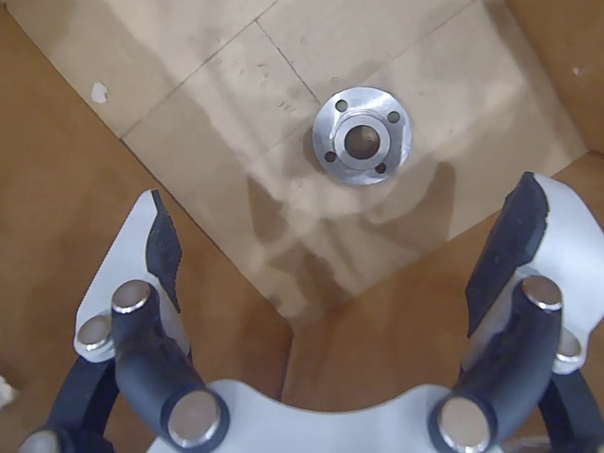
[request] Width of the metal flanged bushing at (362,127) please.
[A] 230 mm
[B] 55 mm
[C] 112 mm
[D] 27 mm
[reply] B
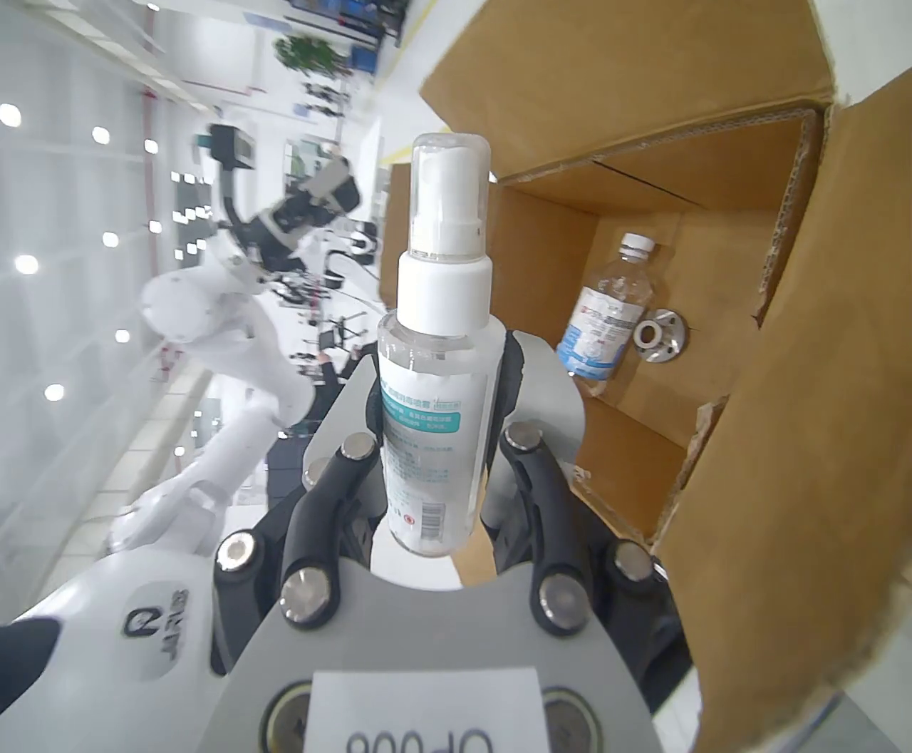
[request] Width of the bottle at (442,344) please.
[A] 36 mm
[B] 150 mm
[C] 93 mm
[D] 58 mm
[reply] A
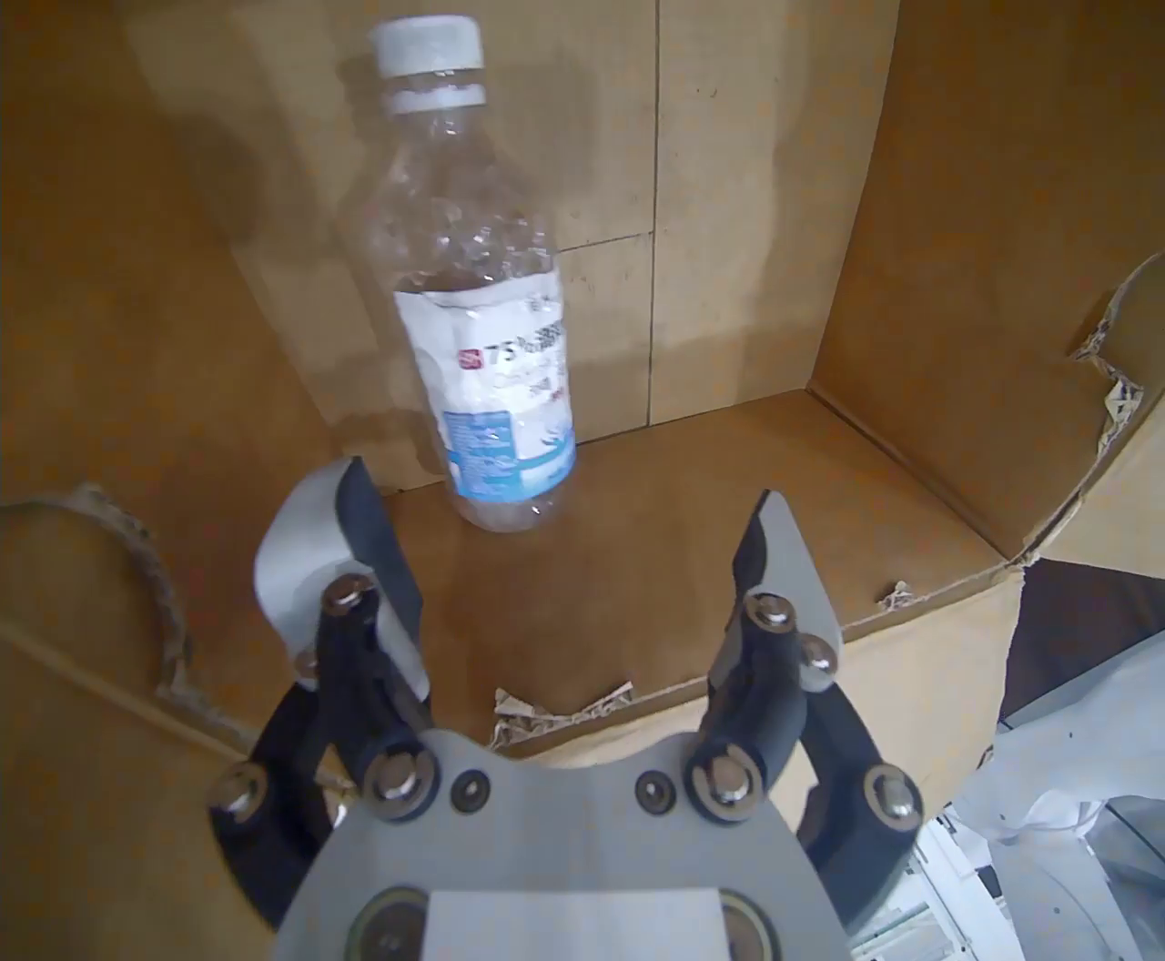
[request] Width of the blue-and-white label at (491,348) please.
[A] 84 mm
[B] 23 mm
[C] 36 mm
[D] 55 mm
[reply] D
